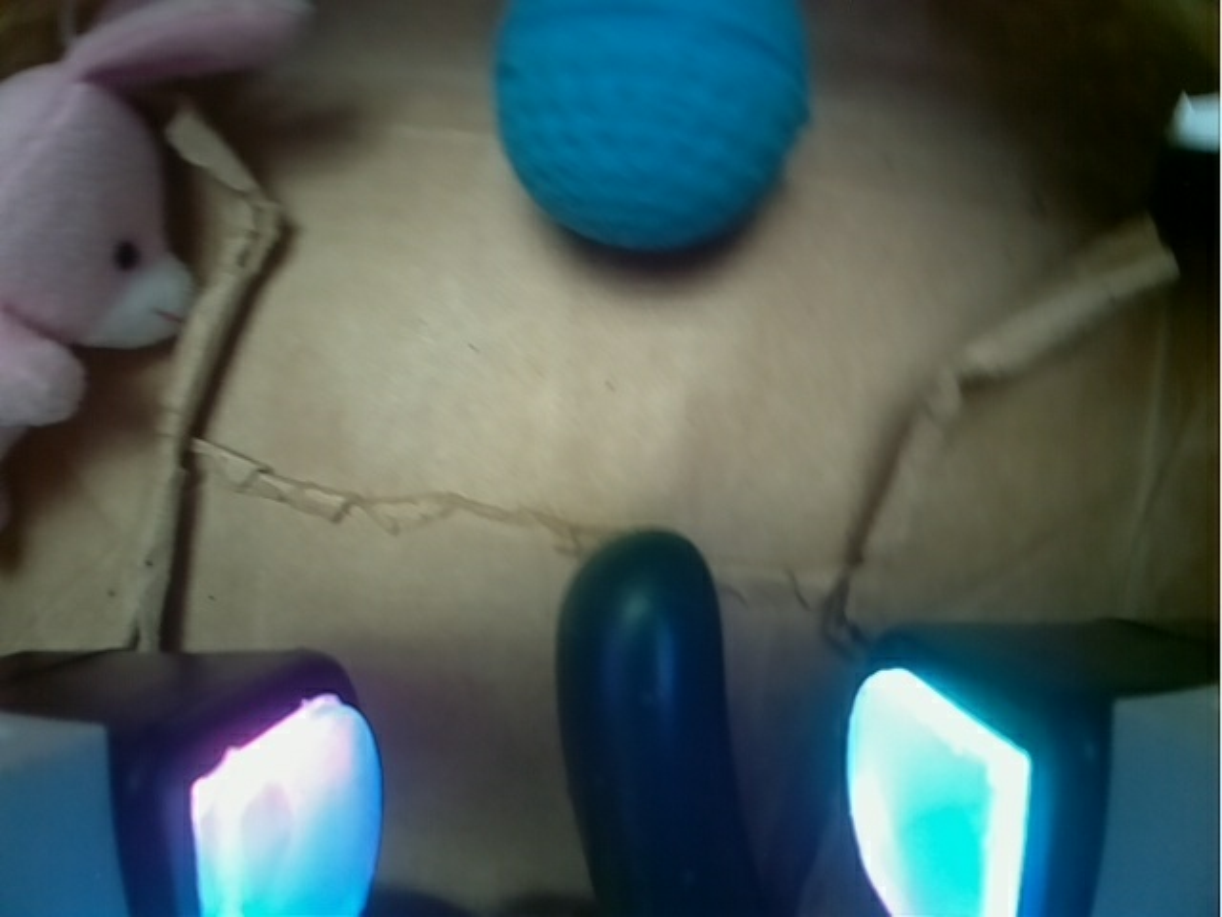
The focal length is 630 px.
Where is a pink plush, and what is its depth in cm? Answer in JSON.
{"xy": [90, 276], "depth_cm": 7.8}
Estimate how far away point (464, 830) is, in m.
0.10
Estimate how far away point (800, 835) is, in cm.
9.6
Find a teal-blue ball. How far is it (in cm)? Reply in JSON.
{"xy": [652, 115], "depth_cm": 6.5}
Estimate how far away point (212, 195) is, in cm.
9.2
